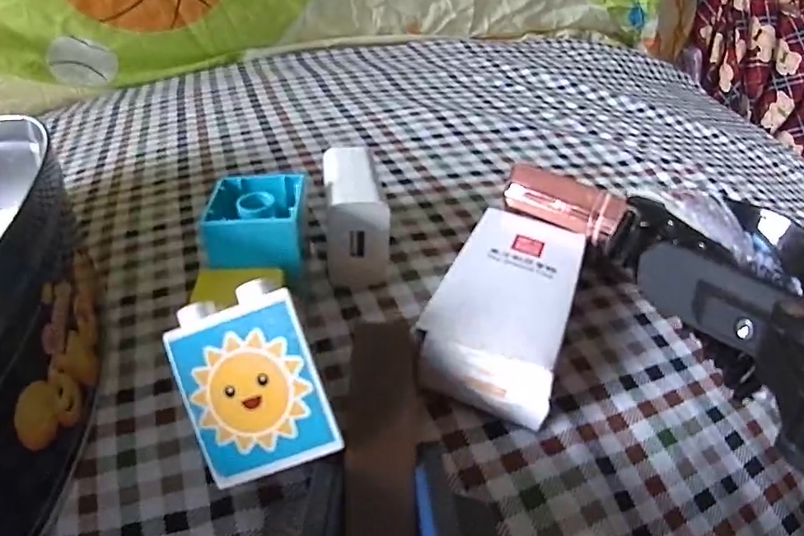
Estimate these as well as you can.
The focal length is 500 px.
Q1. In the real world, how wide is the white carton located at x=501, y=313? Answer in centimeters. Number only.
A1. 4.1

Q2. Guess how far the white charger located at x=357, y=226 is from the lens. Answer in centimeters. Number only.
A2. 17.5

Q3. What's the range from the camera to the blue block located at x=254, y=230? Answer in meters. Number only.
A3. 0.151

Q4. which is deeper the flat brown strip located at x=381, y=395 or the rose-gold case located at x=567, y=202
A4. rose-gold case

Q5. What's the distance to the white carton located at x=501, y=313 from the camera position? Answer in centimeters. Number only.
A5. 14.5

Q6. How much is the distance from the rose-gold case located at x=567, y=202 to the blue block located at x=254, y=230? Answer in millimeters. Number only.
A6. 114

